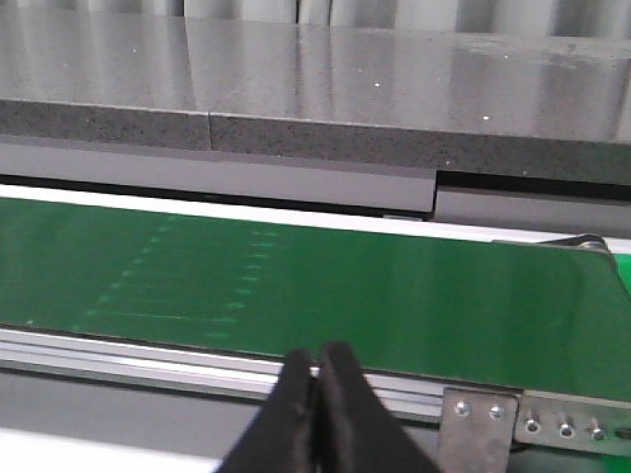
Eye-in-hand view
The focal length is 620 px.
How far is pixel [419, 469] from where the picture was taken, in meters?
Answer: approximately 0.075 meters
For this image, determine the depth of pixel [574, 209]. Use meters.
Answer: approximately 0.591 meters
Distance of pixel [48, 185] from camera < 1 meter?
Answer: yes
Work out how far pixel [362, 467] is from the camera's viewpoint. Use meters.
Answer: approximately 0.075 meters
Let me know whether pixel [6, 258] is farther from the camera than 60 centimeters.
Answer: no
